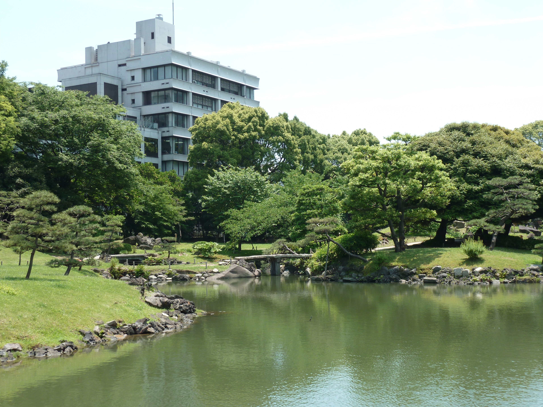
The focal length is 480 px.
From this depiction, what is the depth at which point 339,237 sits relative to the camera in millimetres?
38390

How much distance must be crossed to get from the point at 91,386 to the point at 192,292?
17411mm

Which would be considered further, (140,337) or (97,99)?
(97,99)

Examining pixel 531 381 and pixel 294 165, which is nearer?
pixel 531 381

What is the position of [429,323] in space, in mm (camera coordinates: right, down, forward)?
(5980, 4536, 18211)

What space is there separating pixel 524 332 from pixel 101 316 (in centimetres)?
1439

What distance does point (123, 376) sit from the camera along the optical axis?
11929 millimetres

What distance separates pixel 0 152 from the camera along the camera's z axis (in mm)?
35165

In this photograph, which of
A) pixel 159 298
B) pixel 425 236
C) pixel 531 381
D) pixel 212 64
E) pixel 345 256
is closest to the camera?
pixel 531 381

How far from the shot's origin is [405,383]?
36.2ft

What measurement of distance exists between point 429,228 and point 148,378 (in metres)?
35.3

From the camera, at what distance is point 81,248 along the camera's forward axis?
22646 mm

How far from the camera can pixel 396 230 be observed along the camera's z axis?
39.3m

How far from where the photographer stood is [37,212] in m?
19.1

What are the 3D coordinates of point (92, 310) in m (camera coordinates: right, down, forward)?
(-6.17, 3.70, 16.61)

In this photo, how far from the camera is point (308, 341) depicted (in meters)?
15.5

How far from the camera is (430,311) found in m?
20.9

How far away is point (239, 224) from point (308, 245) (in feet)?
24.4

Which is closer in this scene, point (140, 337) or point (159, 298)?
point (140, 337)

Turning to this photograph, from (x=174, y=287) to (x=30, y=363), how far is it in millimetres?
18496

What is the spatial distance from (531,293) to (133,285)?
2126 centimetres

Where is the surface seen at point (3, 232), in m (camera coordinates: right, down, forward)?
(-12.04, 1.30, 21.62)

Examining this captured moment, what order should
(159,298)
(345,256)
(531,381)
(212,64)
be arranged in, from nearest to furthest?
1. (531,381)
2. (159,298)
3. (345,256)
4. (212,64)
